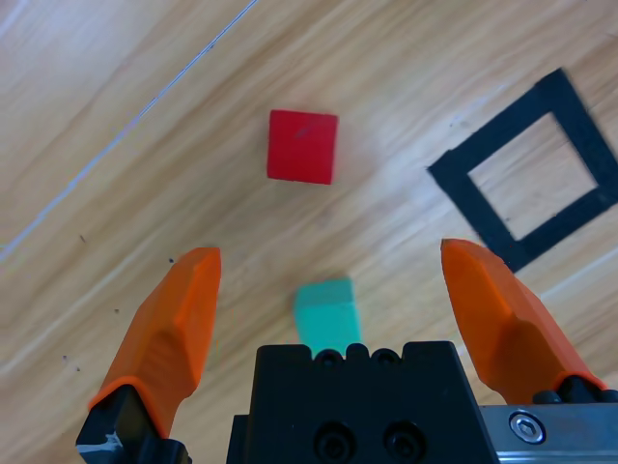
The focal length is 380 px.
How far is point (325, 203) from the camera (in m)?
0.271
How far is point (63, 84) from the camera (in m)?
0.259
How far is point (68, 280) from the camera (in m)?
0.302
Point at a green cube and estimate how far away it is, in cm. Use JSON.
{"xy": [326, 313], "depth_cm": 25.1}
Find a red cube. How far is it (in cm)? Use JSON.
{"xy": [302, 146], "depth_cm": 22.2}
